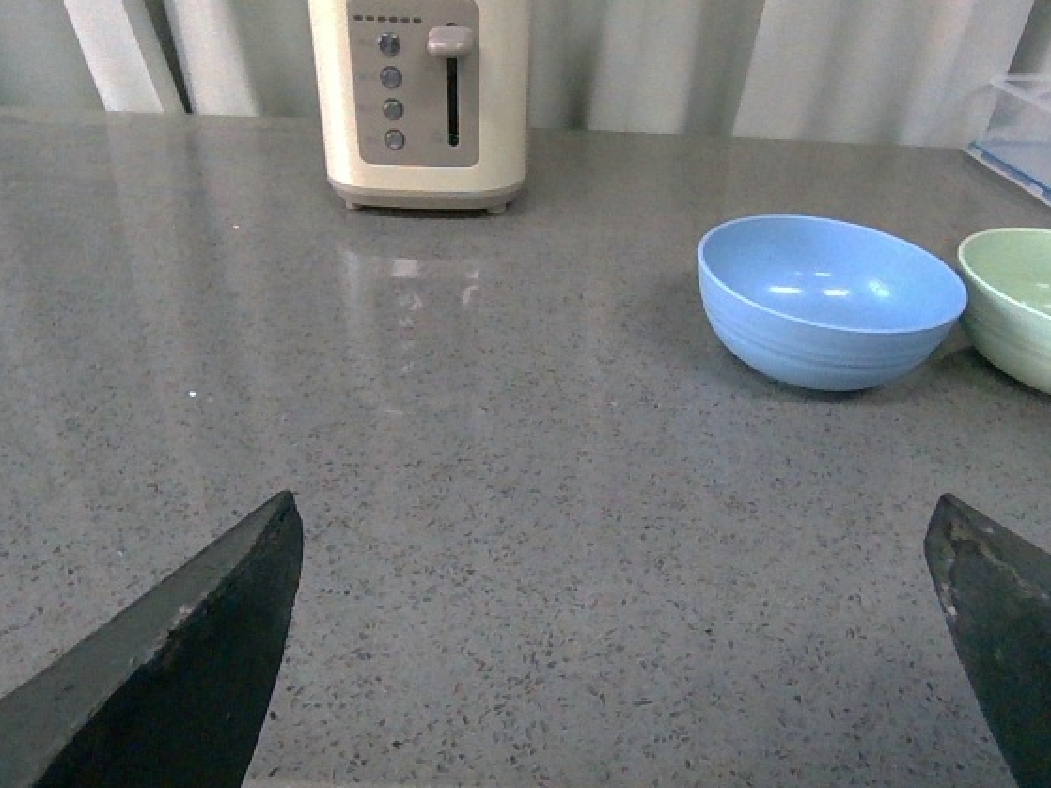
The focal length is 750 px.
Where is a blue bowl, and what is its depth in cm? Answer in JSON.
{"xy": [835, 305], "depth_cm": 43.3}
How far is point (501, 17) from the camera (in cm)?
48.9
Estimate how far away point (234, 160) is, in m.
0.665
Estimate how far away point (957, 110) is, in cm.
76.8
